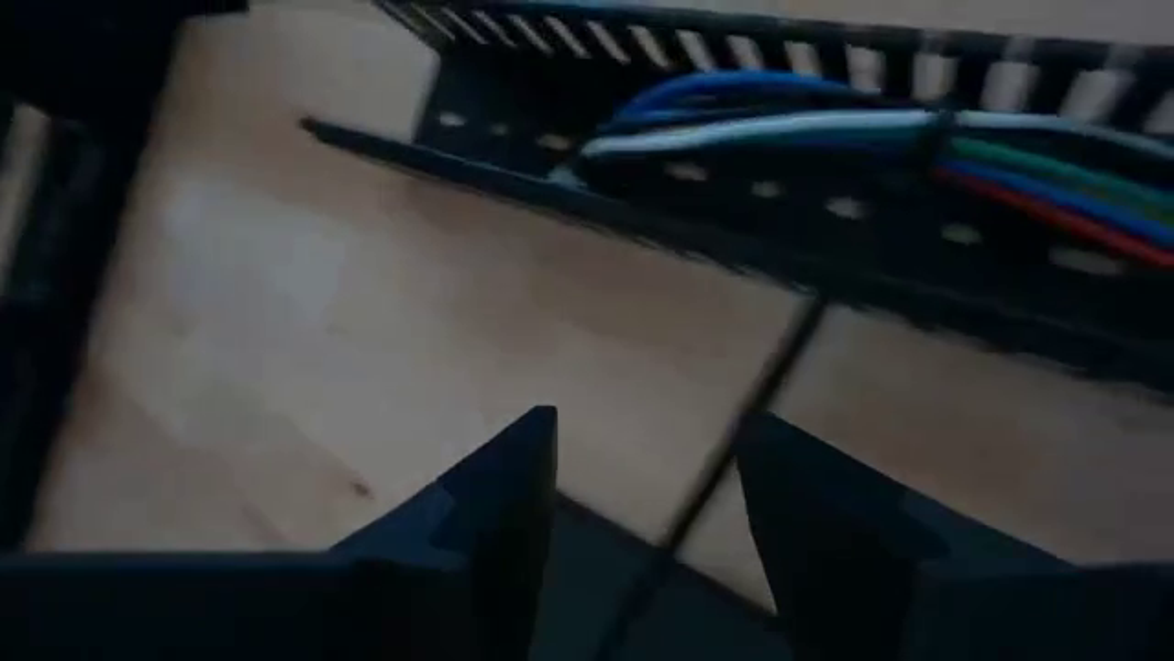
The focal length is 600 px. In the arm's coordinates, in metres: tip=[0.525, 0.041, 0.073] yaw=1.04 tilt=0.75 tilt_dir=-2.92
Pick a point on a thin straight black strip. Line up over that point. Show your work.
Thin straight black strip: pixel (797, 340)
Where the gripper would land: (752, 432)
Gap right in the image ≈ 0.012 m
Gap up in the image ≈ 0.025 m
Image right, in the arm's axes = (cos(yaw), sin(yaw)) = (cos(1.04), sin(1.04)) = (0.506, 0.862)
Image up, in the arm's axes = (-sin(yaw), cos(yaw)) = (-0.862, 0.506)
Move = gap right * image right + gap up * image up = 0.012 * (0.506, 0.862) + 0.025 * (-0.862, 0.506) = (-0.015, 0.023) m
Target = tip + move = (0.525, 0.041) + (-0.015, 0.023) = (0.510, 0.064) m
Distance to move = sqrt((-0.015)^2 + 0.023^2) = 0.027 m
Lined up already (within 0.02 m)? 0.027 >= 0.02, so no
